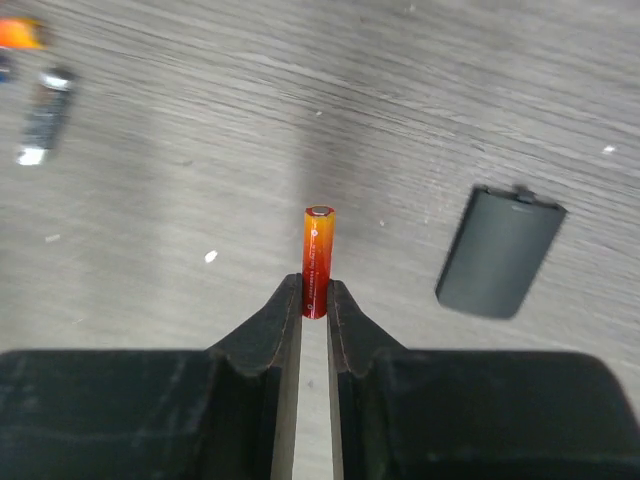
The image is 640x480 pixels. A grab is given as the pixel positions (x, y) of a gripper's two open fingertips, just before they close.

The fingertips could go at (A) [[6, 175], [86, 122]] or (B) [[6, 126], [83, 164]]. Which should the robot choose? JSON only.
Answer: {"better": "B", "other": "slips"}

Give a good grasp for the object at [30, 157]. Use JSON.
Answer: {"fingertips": [[16, 100], [87, 138]]}

